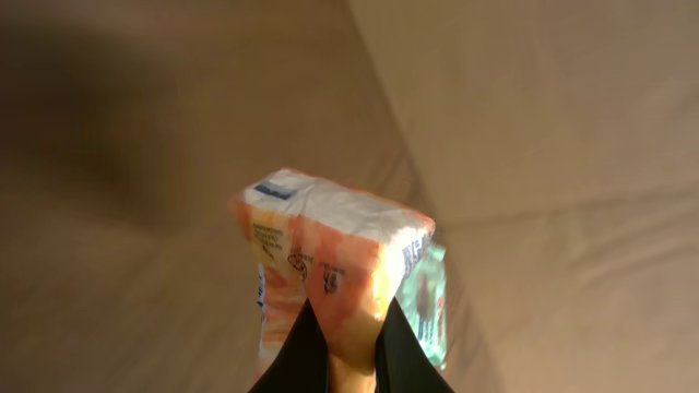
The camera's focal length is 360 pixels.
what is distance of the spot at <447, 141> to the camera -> around 403 mm
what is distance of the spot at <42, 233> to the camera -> around 133 mm
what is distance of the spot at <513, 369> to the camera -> around 421 mm
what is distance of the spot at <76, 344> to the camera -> around 133 mm
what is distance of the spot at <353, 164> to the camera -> around 314 mm
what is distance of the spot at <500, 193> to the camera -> around 394 mm
